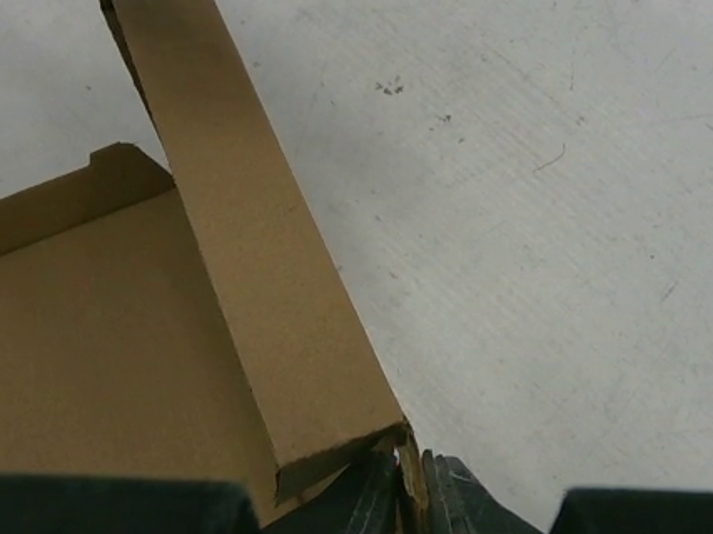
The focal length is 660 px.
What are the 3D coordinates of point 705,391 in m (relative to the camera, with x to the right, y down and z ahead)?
(0.121, 0.043, 0.221)

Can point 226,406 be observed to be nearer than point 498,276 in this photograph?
Yes

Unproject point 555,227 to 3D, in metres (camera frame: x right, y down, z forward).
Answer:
(0.075, -0.015, 0.244)

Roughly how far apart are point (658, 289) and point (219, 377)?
15.8cm

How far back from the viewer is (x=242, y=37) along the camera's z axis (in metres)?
0.273

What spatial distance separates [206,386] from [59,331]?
0.154 ft

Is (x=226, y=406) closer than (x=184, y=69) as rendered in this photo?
No

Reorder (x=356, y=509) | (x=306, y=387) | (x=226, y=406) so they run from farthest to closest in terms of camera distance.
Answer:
(x=226, y=406), (x=306, y=387), (x=356, y=509)

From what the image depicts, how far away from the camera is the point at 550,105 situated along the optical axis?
26.6 centimetres

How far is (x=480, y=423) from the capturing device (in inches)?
8.47

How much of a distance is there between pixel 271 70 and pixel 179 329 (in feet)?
0.385

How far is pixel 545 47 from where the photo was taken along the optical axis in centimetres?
27.8

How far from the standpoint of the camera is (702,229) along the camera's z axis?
0.246m

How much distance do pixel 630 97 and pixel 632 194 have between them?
0.049 m

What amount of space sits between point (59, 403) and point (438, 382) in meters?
0.114

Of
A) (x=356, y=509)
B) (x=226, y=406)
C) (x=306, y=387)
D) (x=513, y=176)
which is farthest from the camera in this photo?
(x=513, y=176)

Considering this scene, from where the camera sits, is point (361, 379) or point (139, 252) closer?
point (361, 379)

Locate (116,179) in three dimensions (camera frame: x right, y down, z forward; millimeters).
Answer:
(-79, -29, 222)

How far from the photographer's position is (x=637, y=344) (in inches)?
8.93

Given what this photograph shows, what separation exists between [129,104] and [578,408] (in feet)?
0.656

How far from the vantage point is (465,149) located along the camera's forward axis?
10.07 inches

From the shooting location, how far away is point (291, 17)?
0.278 metres

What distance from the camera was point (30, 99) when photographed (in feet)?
0.840
